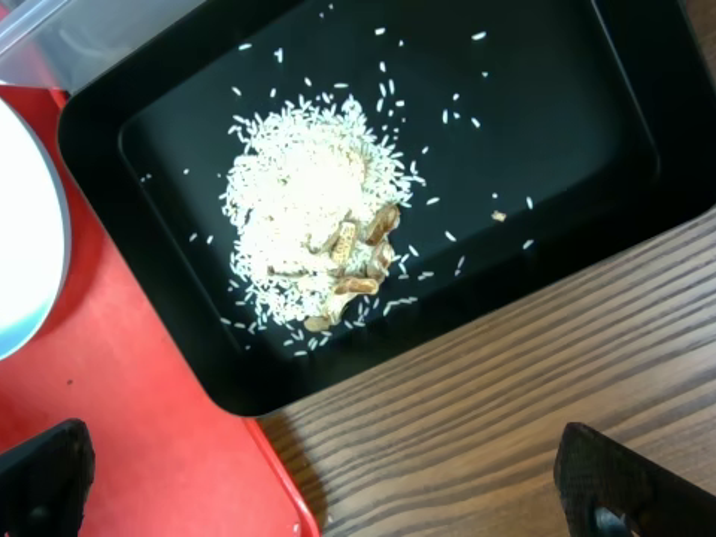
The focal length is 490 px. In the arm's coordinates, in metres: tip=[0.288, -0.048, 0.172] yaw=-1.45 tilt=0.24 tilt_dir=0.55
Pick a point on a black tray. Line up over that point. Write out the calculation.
Black tray: at (604, 139)
Spot straight below the gripper: (357, 266)
Offset right in the image ≈ 0.122 m
Offset up in the image ≈ 0.068 m
Image right, in the arm's axes = (cos(yaw), sin(yaw)) = (cos(-1.45), sin(-1.45)) = (0.121, -0.993)
Image up, in the arm's axes = (-sin(yaw), cos(yaw)) = (0.993, 0.121)
Move = offset right · image right + offset up · image up = 0.122 · (0.121, -0.993) + 0.068 · (0.993, 0.121) = (0.082, -0.113) m
New position = tip + move = (0.288, -0.048) + (0.082, -0.113) = (0.370, -0.161) m
Length of the move = √(0.082² + (-0.113)²) = 0.140 m
Already lined up (within 0.02 m)? 0.140 ≥ 0.02, so no
